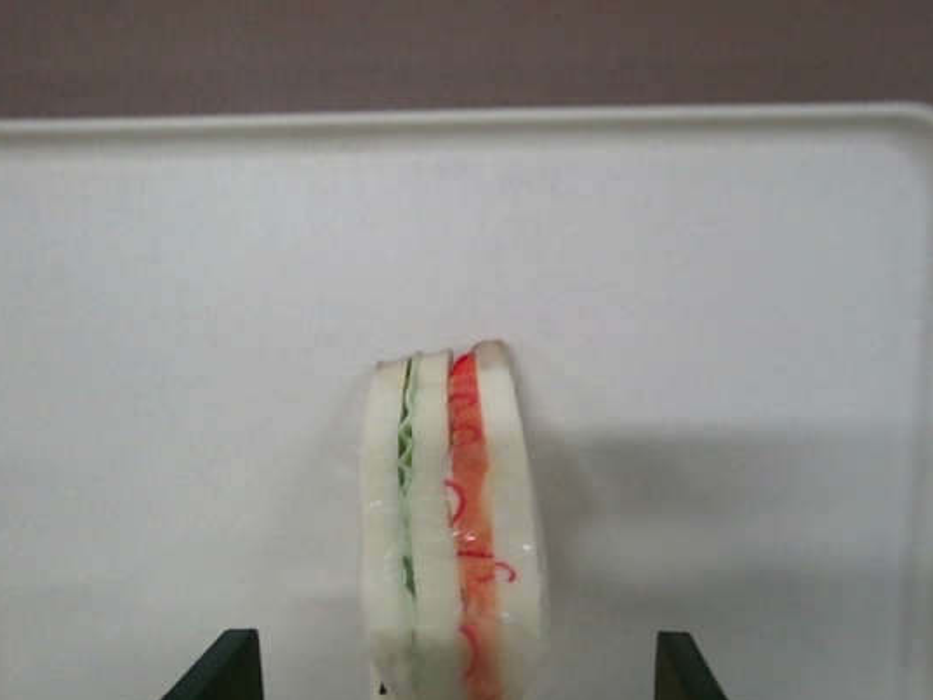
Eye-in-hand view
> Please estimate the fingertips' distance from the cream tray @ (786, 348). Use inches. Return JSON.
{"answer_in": 6.1}
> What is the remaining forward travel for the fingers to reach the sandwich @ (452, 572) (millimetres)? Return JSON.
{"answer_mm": 18}
